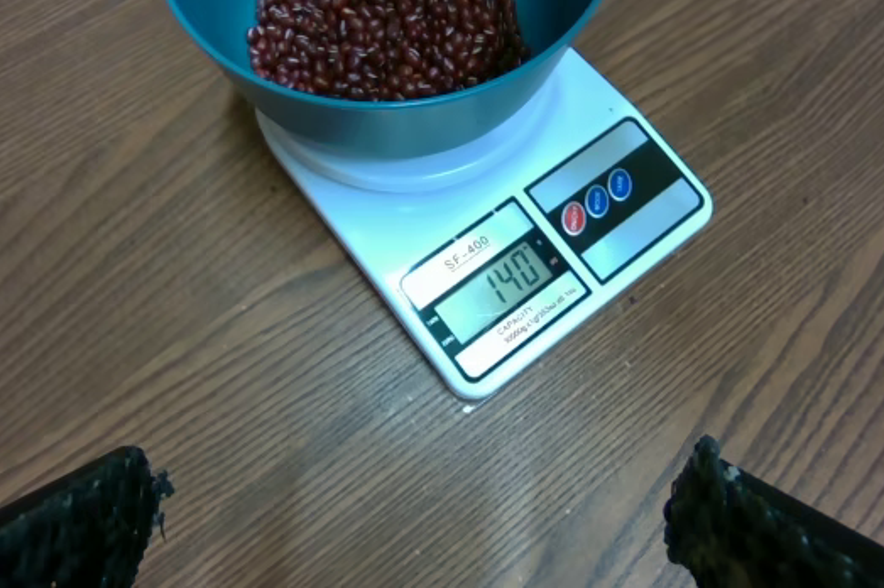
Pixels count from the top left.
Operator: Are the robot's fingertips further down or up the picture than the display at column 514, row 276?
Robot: down
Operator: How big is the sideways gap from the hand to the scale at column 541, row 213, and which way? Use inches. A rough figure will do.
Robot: right 2
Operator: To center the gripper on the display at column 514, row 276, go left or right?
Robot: right
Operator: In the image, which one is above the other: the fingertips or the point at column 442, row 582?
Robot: the fingertips
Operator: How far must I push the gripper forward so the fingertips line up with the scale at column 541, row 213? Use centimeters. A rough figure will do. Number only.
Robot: 17
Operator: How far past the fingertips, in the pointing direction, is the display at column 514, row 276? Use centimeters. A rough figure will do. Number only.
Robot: 15
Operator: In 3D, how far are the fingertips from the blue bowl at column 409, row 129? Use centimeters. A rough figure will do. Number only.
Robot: 13
